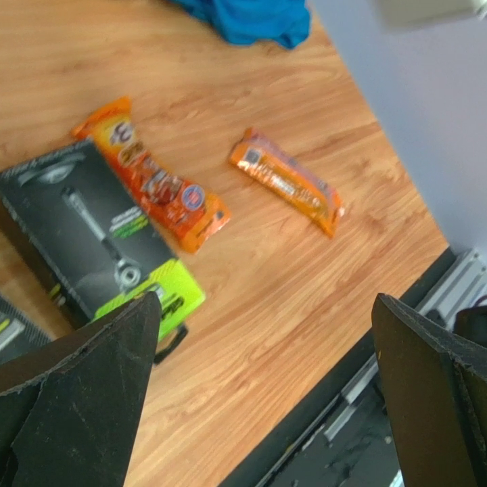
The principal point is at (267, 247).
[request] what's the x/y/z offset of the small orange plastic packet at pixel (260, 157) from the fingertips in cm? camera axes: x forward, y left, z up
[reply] (40.8, 0.9, 13.3)
